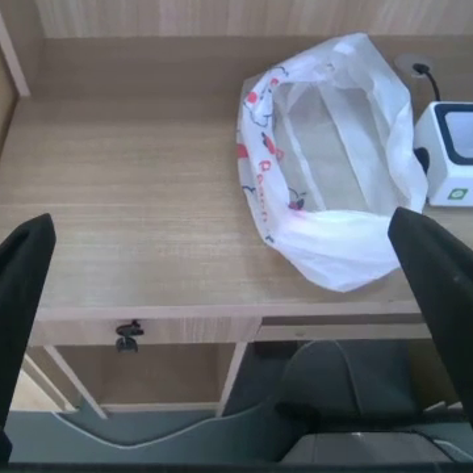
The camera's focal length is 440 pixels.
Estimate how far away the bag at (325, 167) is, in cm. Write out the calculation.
Actual size ~ 20.6 cm
Endpoints: (240, 184), (414, 150)
Size in pixels = sqrt((414 - 240)**2 + (184 - 150)**2) = 177 px
Distance from the camera = focal length * actual size / size in pixels = 440 * 20.6 / 177 = 51.2 cm
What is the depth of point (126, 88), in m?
0.633
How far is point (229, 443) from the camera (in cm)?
103.2
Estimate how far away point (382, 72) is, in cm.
55.1
